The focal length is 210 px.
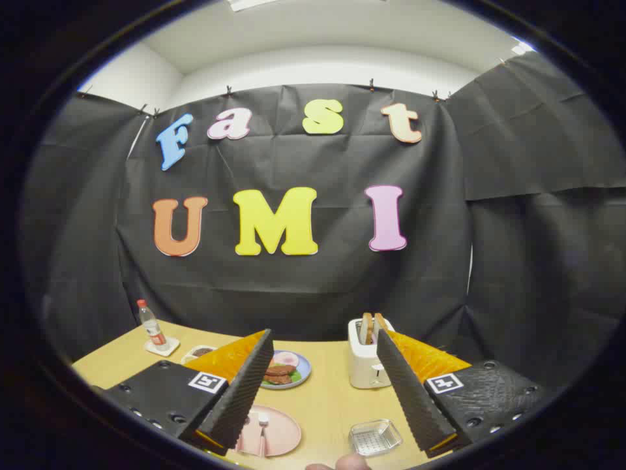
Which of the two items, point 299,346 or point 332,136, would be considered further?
point 332,136

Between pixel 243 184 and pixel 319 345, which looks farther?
pixel 243 184

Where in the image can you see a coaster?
(163,348)

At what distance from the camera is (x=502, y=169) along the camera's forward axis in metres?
0.567

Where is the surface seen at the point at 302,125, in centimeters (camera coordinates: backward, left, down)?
(-85.2, 6.0, -58.6)

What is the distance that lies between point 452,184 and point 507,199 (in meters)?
0.295

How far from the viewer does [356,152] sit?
848mm

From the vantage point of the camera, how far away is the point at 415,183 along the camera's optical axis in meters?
0.806

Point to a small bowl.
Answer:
(197, 353)

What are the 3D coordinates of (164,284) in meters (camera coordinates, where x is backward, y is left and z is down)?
(-0.772, 0.705, 0.255)

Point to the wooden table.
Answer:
[327, 398]

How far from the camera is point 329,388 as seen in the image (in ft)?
1.306

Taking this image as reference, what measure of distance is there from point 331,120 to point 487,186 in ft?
2.648

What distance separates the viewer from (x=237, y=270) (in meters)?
0.792

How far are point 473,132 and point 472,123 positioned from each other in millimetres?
72

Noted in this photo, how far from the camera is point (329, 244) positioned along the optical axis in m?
0.804

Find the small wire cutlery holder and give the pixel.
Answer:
[375, 437]

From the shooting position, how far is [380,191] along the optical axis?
0.817 meters

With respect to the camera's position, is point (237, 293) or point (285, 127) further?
point (285, 127)

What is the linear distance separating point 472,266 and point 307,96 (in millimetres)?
1262

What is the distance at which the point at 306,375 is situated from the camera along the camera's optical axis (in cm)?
44.3

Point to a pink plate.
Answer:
(282,434)

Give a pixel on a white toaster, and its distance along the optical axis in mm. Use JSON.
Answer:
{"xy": [368, 359], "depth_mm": 358}
